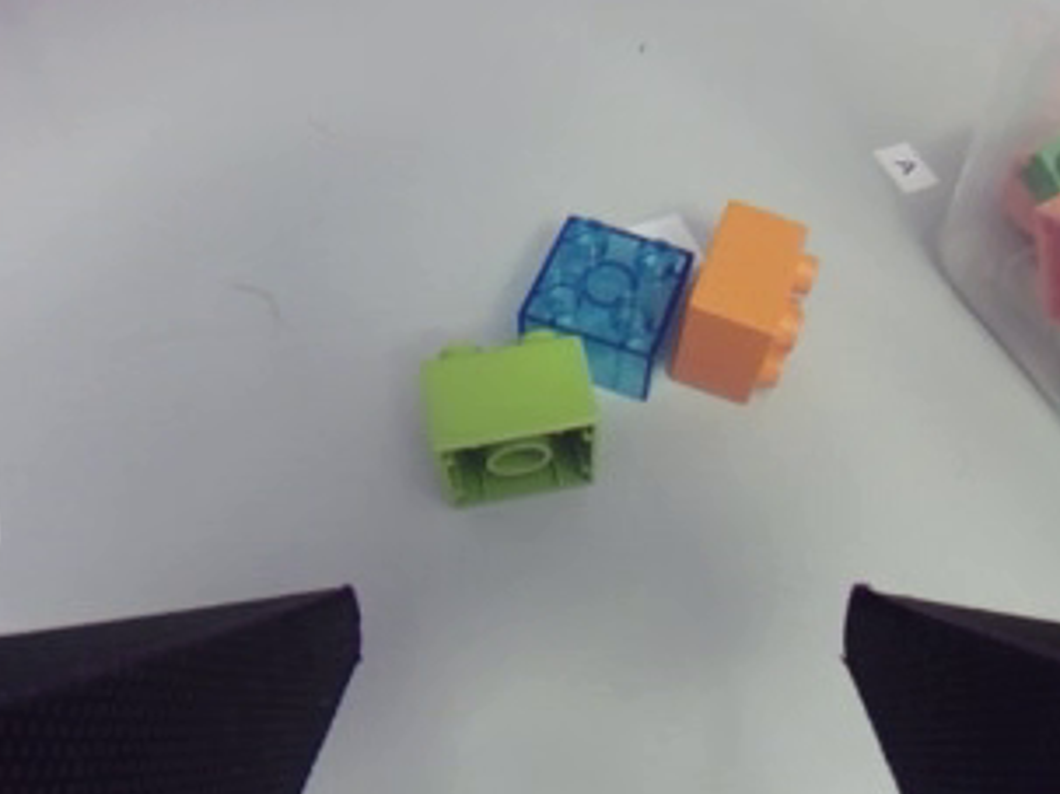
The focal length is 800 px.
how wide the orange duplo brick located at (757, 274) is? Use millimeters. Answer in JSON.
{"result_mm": 22}
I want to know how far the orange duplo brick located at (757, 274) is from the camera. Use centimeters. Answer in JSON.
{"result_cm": 16.3}
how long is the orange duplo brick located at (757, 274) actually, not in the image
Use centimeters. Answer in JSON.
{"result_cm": 4.2}
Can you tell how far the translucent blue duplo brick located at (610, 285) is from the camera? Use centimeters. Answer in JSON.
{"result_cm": 17.6}
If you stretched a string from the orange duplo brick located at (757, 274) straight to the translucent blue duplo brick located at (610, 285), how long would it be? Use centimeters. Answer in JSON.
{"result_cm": 3.3}
